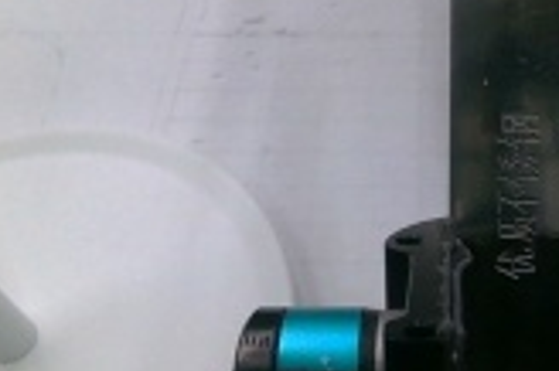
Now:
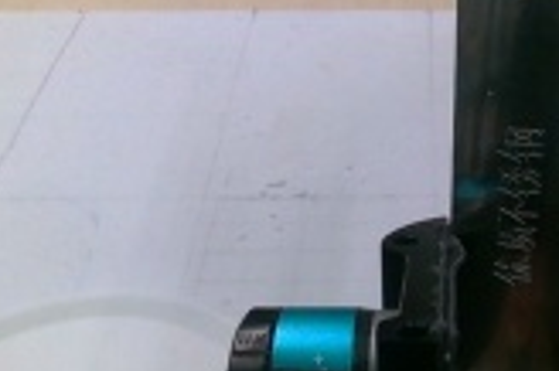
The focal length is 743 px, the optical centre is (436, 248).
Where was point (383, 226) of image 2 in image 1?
[366, 66]
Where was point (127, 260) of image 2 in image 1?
[95, 97]
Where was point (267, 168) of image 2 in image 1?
[244, 3]
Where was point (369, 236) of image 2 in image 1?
[352, 75]
